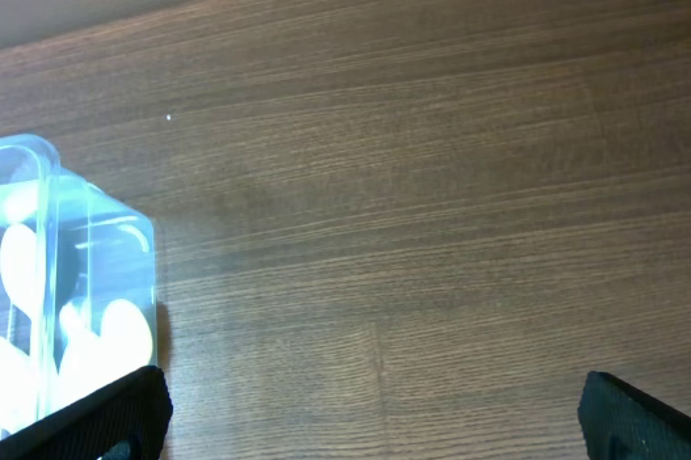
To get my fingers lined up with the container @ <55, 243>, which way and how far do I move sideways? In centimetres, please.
Left: 15.4 cm.

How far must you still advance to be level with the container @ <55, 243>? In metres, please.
0.110 m.

